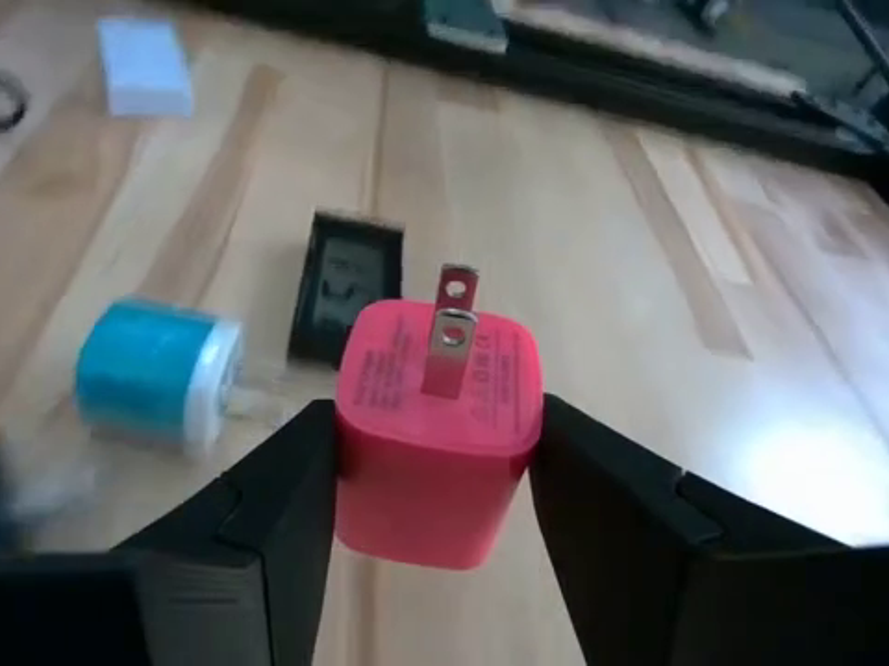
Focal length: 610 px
Operator: Would the pale blue flat block at (145,69) have to move rightward in the image to sit directly above or below the pink plug-in charger block at (436,430)?
Robot: yes
Operator: In a y-up frame laid over the photo, is the y component of the offset vector from the pale blue flat block at (145,69) toward the pink plug-in charger block at (436,430) negative or positive?
Robot: negative
Operator: With the camera looking straight north, which compass direction, east or west, leads from the pink plug-in charger block at (436,430) toward the pale blue flat block at (145,69)?
Robot: west
Operator: Which of the pink plug-in charger block at (436,430) or the pale blue flat block at (145,69) would a ball rolled straight from the camera at constant speed hit first, if aimed at each in turn?
Robot: the pink plug-in charger block
